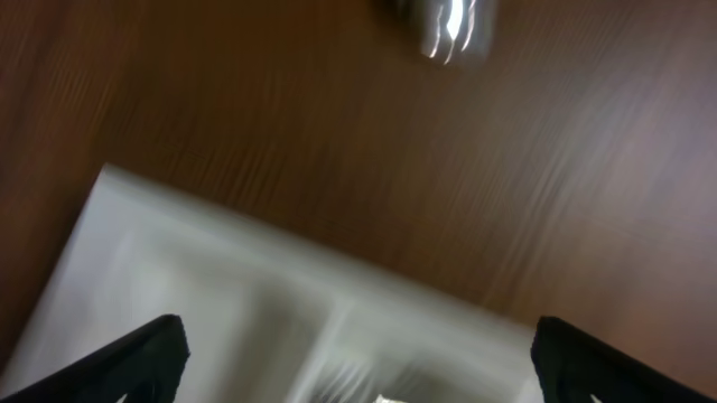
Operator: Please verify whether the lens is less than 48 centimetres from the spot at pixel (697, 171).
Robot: yes
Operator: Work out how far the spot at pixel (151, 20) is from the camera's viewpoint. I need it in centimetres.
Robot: Looks like 19.8 centimetres.
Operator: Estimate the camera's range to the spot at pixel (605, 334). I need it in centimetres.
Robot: I'd say 23.7 centimetres.
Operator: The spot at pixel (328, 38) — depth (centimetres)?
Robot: Its depth is about 20.8 centimetres.
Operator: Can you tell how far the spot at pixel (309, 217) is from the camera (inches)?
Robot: The depth is 8.4 inches.
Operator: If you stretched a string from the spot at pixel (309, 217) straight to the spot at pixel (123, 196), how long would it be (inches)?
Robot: Around 3.7 inches, point to point.
